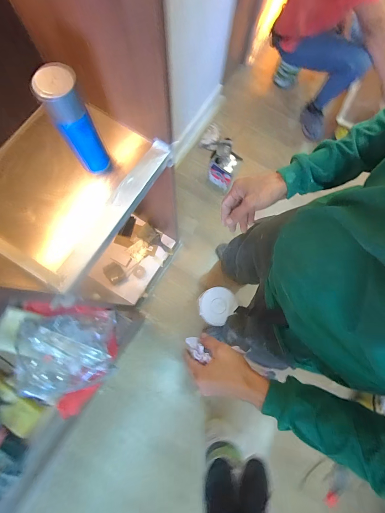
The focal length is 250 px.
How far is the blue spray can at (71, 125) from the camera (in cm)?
48.3
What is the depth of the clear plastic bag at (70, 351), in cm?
86.0
